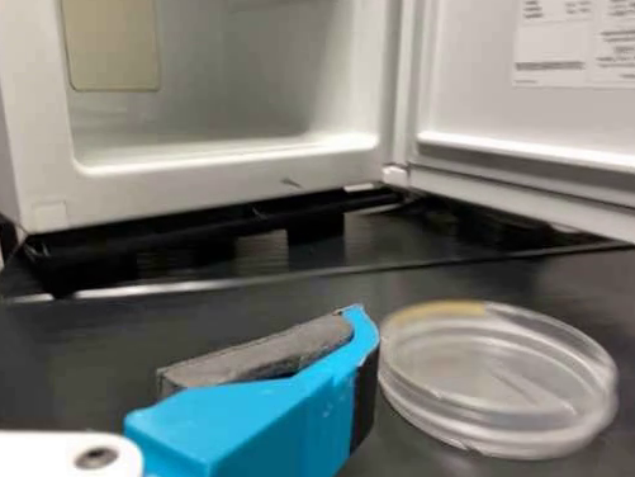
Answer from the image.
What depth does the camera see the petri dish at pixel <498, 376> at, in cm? 25.7 cm
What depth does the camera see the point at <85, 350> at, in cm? 28.1 cm
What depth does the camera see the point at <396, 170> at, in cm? 53.0 cm
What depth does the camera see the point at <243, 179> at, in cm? 43.7 cm
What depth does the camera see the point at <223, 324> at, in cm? 31.6 cm
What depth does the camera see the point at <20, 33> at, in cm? 31.0 cm
